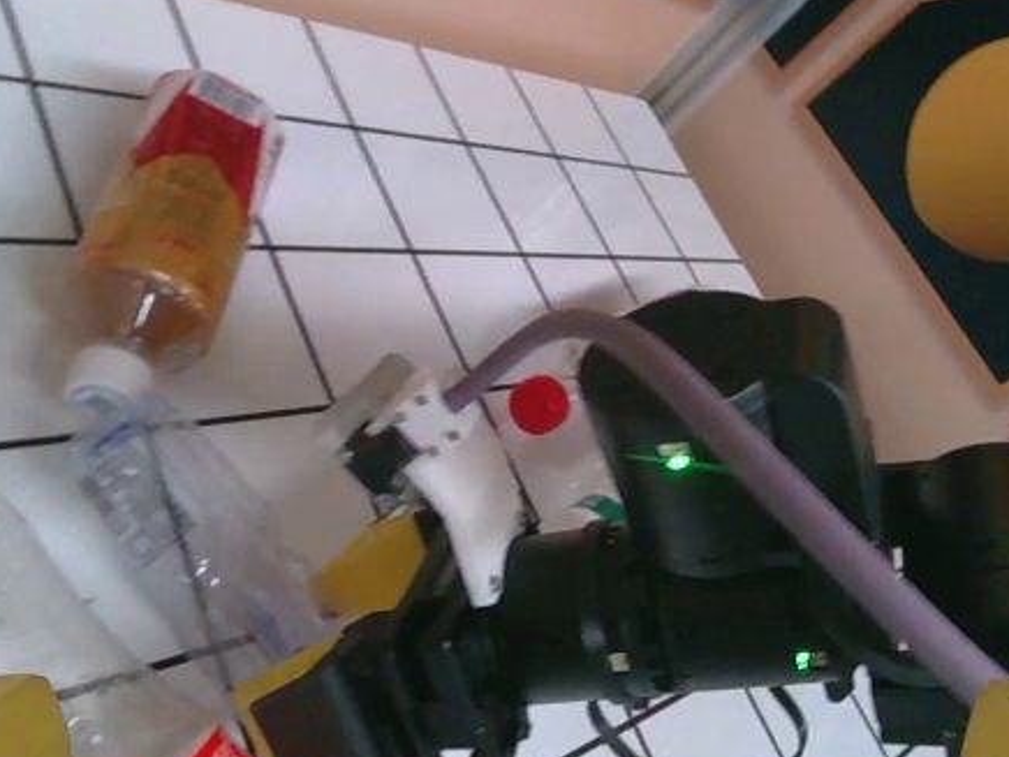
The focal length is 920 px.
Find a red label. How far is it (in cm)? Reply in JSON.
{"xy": [190, 128], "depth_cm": 41.4}
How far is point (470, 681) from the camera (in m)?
0.278
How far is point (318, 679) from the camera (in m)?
0.275
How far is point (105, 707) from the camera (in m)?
0.328
